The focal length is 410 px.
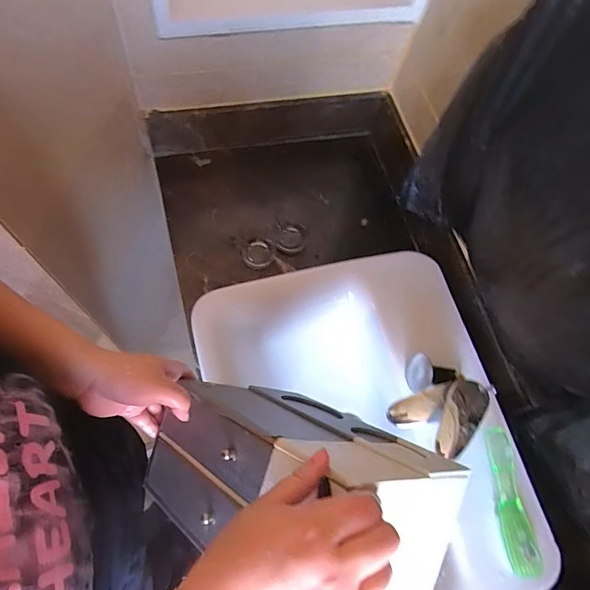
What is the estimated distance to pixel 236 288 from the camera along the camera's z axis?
682 mm

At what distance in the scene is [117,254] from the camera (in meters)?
0.942

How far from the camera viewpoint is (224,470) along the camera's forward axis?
1.166ft

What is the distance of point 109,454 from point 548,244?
0.579 meters

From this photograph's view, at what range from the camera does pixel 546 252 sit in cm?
56.0

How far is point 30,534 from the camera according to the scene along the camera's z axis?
0.195 meters

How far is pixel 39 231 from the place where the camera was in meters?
0.638

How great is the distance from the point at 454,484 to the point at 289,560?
26.7cm

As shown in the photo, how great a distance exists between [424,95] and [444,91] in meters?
0.043

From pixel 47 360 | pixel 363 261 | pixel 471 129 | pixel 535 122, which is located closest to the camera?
pixel 47 360

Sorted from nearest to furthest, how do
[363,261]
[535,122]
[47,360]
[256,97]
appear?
[47,360], [535,122], [363,261], [256,97]

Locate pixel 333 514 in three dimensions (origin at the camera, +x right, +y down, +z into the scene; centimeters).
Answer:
(2.2, 13.3, 23.9)

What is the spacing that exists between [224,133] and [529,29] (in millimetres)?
539

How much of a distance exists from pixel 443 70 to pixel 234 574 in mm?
833

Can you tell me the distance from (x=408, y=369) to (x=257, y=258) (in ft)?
1.129

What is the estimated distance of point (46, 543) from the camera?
201 mm

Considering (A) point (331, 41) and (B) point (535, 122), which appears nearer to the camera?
(B) point (535, 122)

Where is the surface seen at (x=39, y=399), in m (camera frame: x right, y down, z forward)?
(-0.173, 0.071, 0.249)

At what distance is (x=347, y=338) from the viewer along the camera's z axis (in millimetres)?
749

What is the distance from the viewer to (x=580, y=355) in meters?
0.533

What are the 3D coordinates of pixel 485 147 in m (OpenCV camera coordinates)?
(0.257, -0.199, 0.625)
